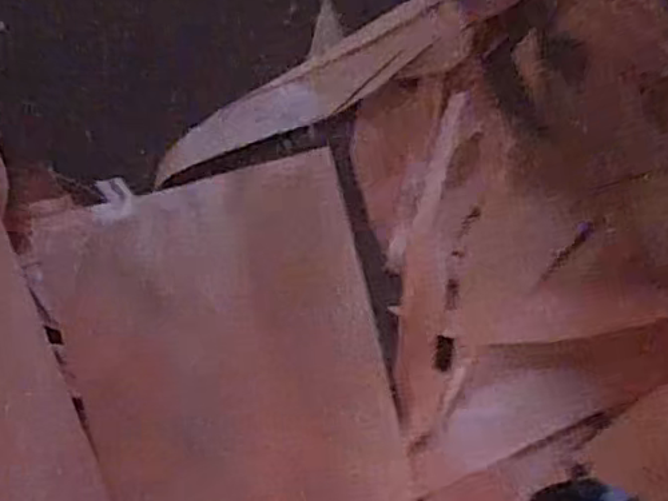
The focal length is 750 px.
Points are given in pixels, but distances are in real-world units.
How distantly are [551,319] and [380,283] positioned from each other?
0.185m

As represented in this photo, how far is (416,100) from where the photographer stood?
80.3 centimetres

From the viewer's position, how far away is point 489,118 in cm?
78.9

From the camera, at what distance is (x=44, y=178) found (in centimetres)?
82.7

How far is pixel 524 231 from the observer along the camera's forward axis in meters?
0.800

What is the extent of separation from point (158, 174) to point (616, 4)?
0.526 m

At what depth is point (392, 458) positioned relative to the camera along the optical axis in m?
0.783

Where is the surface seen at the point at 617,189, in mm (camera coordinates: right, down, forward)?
(302, -65, 801)

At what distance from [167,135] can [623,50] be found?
503 millimetres

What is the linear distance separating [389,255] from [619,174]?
0.845ft

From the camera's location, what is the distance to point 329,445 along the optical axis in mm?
807

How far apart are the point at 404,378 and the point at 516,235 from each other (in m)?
0.193

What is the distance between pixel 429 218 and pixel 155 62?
35.7 centimetres

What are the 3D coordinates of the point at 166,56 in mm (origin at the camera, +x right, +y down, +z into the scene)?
(-190, -220, 848)

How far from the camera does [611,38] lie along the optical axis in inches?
31.13

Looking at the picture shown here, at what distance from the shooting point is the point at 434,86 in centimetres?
79.6

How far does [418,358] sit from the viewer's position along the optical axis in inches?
30.83

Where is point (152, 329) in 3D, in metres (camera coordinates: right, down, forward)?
(-0.204, 0.089, 0.838)
